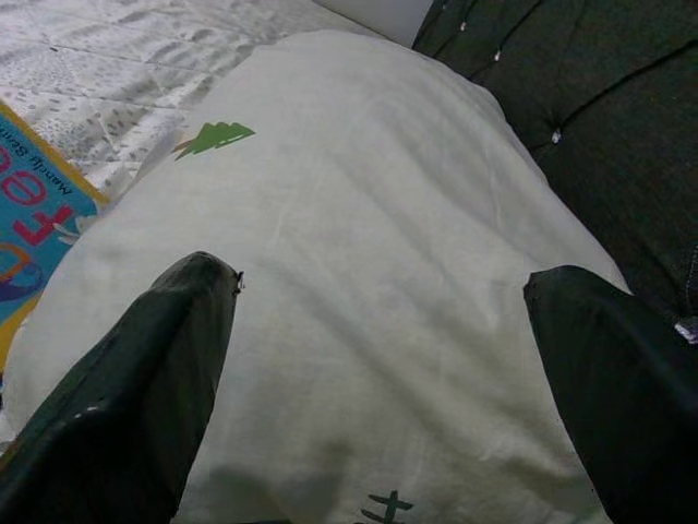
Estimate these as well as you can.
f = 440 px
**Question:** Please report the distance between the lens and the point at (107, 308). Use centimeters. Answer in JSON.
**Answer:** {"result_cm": 18.5}

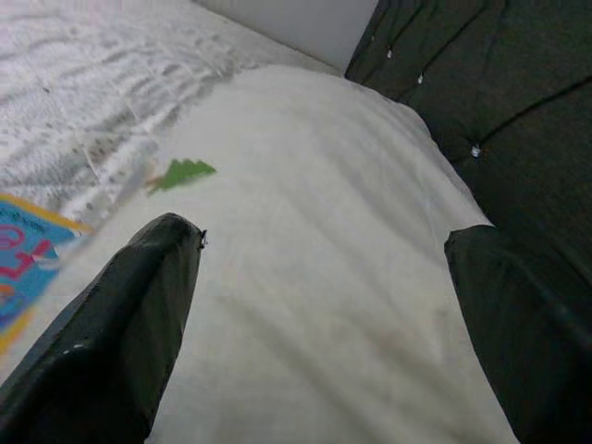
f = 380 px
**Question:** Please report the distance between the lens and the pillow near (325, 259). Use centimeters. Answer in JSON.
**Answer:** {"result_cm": 18.8}

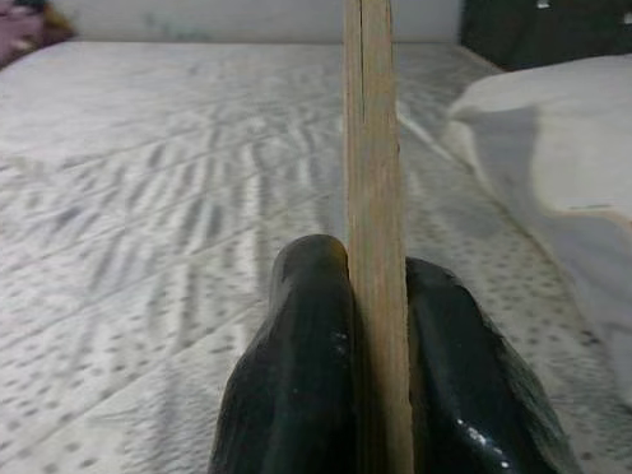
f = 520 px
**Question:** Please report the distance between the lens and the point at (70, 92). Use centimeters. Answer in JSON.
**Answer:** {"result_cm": 96.8}

